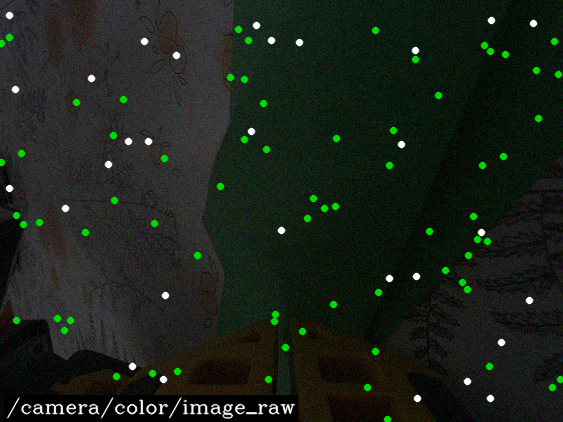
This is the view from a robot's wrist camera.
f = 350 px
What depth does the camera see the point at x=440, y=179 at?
0.063 m
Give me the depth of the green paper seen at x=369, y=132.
0.069 m
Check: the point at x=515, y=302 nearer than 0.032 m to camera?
No
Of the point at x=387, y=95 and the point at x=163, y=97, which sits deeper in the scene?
The point at x=163, y=97
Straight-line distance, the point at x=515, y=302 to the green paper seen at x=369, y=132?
0.039 m
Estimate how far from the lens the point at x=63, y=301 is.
0.284 m
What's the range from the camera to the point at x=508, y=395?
0.061 m
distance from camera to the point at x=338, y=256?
0.080 m
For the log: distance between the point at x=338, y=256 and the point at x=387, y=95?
0.036 m
